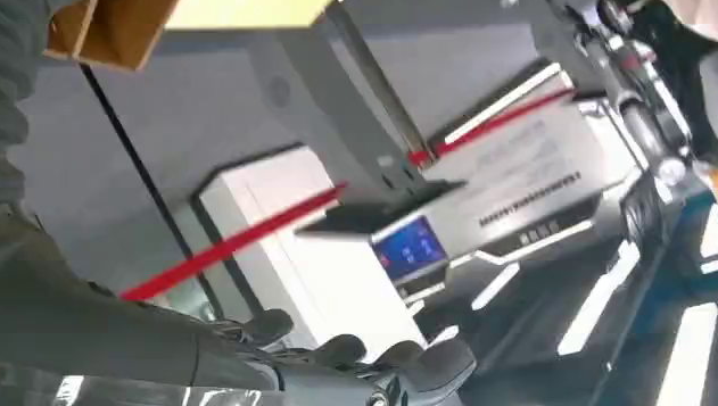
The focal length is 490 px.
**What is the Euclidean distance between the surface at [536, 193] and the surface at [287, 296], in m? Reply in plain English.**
Just about 4.86 m.

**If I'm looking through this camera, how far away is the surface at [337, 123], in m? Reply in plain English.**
1.42 m.

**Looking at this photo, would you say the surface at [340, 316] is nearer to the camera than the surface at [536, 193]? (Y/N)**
Y

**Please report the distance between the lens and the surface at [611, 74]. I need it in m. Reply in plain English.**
Roughly 1.78 m.

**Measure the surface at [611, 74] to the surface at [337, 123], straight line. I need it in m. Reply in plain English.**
It's about 1.05 m.

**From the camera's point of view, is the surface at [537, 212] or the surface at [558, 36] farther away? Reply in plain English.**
The surface at [537, 212] is the more distant one.

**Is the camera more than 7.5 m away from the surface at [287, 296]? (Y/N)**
N

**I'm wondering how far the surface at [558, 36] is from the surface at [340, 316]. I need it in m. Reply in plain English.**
approx 2.28 m

